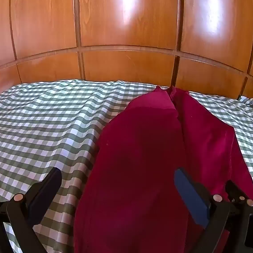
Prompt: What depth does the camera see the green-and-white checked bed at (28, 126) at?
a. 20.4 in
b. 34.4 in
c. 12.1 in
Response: c

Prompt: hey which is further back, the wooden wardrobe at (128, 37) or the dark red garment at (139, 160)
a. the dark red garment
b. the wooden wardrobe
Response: b

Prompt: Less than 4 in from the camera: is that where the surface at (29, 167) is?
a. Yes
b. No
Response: b

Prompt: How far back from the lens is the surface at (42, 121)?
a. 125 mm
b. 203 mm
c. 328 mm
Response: c

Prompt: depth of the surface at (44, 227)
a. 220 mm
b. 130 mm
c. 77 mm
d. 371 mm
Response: b

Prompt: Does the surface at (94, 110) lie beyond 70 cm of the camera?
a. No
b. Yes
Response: a

